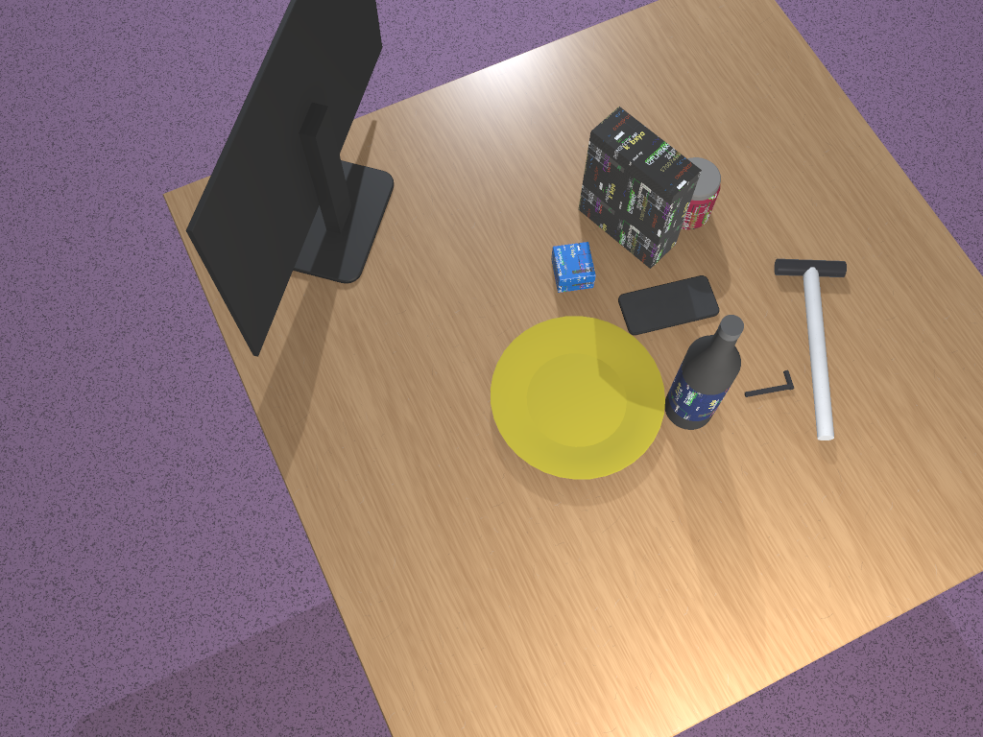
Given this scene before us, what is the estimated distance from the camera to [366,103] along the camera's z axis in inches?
105.59

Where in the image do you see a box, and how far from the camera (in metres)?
[636, 186], 1.517 metres

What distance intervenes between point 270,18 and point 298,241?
1.483 metres

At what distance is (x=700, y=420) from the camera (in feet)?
5.002

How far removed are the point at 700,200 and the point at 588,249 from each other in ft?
0.630

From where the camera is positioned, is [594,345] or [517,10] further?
[517,10]

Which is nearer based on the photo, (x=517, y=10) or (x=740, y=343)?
(x=740, y=343)

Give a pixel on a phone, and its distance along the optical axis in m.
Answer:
[668,305], 1.633 m

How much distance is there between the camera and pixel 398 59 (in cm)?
273.8

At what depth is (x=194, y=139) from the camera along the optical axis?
2636 mm

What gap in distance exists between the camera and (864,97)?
106.18 inches

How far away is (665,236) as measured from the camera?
1.593 m

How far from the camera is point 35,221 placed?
100.03 inches

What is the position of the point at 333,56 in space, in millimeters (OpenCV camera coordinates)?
(-233, -461, 1497)

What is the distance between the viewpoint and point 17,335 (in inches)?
95.32

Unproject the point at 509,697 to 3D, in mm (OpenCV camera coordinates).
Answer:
(25, 457, 1411)

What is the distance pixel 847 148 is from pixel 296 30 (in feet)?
3.200

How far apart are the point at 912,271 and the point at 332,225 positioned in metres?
0.954

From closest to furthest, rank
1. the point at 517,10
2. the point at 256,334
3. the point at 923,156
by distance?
the point at 256,334 → the point at 923,156 → the point at 517,10
